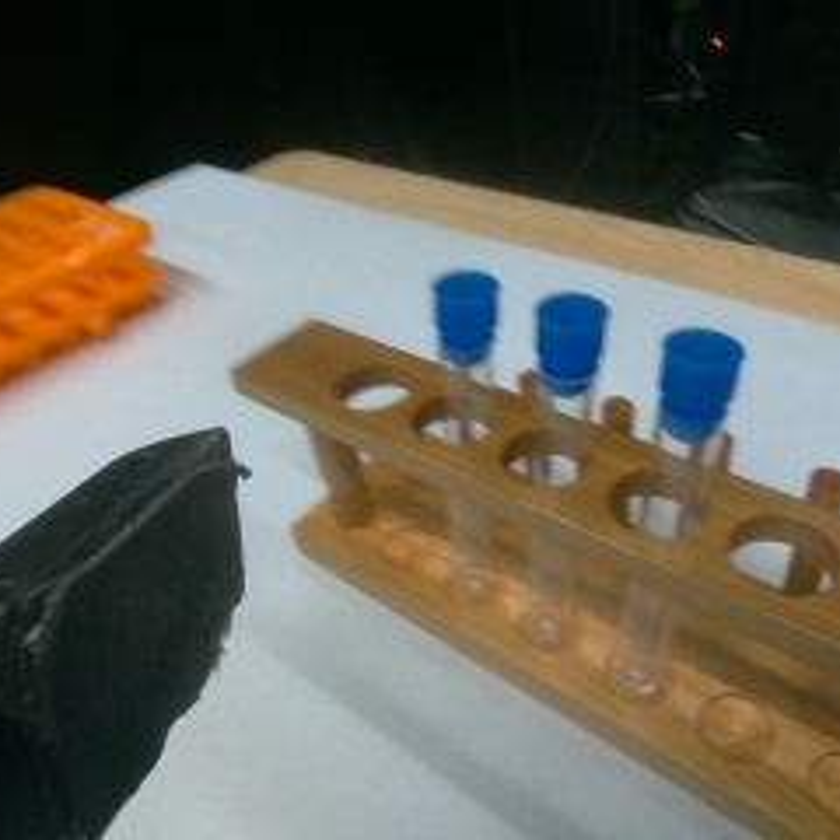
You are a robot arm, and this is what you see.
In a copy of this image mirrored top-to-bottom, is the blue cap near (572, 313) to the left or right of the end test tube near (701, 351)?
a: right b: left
b
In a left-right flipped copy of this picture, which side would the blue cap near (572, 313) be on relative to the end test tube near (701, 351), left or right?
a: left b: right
b
